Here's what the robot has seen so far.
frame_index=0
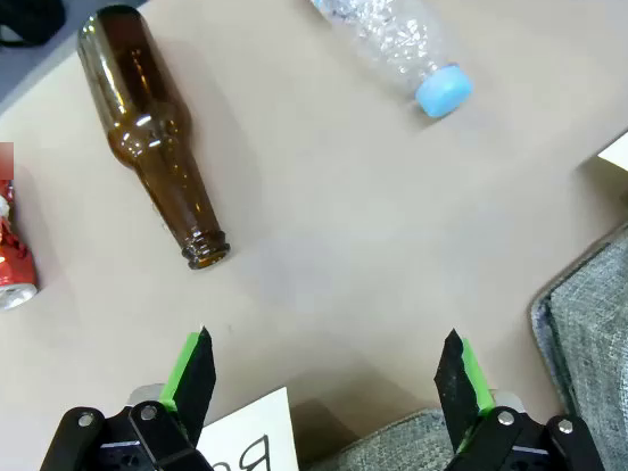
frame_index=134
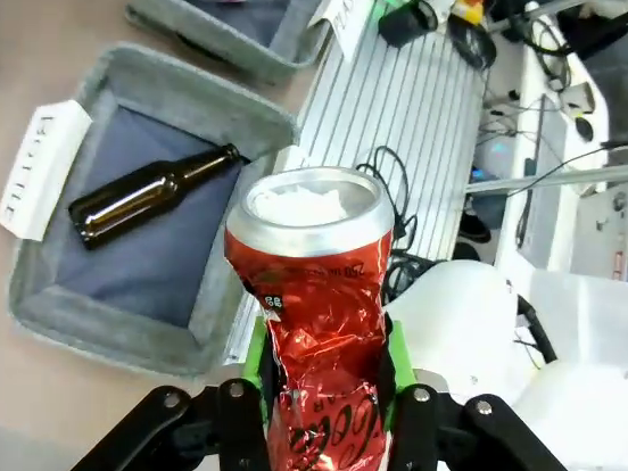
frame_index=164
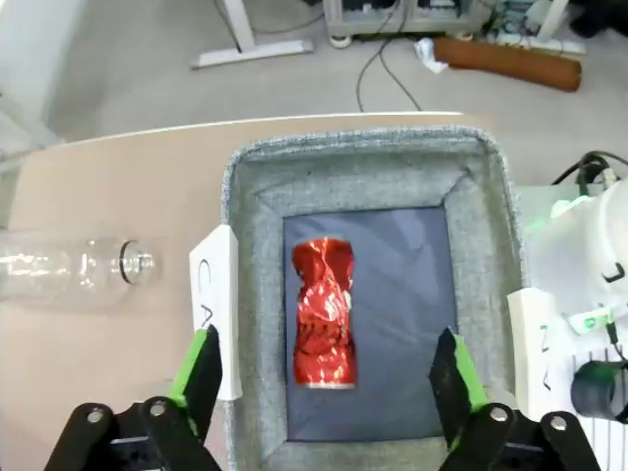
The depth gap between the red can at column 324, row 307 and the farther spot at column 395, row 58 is 112.5 cm.
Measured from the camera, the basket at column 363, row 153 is 33.7 cm away.
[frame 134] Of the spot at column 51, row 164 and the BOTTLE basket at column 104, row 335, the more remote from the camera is the BOTTLE basket at column 104, row 335.
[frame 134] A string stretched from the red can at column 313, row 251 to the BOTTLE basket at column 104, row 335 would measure 34.4 cm.
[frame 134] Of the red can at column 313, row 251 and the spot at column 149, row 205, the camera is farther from the spot at column 149, row 205.
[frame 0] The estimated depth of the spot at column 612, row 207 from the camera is 22.3 cm.
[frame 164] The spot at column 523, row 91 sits 137.4 cm from the camera.
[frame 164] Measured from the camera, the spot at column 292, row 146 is 32.0 cm away.
